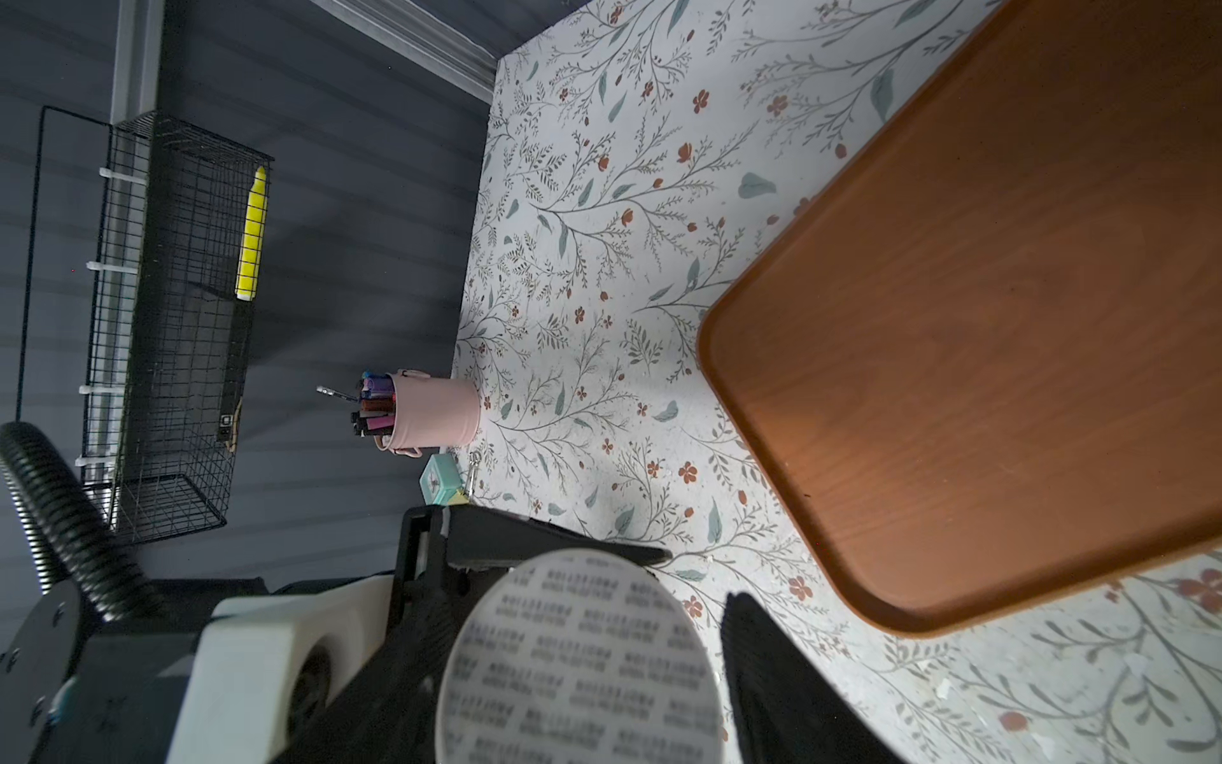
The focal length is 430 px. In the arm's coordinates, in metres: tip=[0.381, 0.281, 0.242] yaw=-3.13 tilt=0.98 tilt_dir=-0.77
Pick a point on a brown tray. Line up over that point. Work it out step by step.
Brown tray: at (961, 354)
Spot straight below the gripper: (878, 519)
Error right in the image ≈ 0.046 m
Error up in the image ≈ 0.083 m
Image right, in the arm's axes = (cos(yaw), sin(yaw)) = (cos(-3.13), sin(-3.13)) = (-1.000, -0.012)
Image up, in the arm's axes = (-sin(yaw), cos(yaw)) = (0.012, -1.000)
Move = error right * image right + error up * image up = 0.046 * (-1.000, -0.012) + 0.083 * (0.012, -1.000) = (-0.045, -0.084) m
Target = tip + move = (0.381, 0.281) + (-0.045, -0.084) = (0.336, 0.197) m
Distance to move = sqrt((-0.045)^2 + (-0.084)^2) = 0.095 m
Lined up before moving (within 0.02 m)? 0.095 >= 0.02, so no
